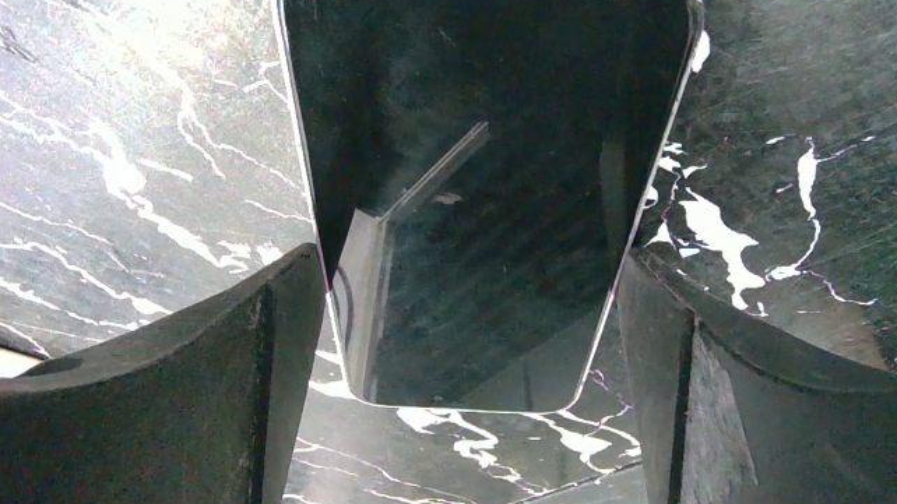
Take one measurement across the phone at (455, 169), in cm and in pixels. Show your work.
True span ≈ 7.2 cm
Edges: (300, 157), (646, 184)
Span in pixels = √((646 − 300)² + (184 − 157)²) = 347 px
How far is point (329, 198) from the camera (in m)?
0.13
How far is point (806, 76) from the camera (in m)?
0.11
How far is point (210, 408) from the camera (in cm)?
8.7
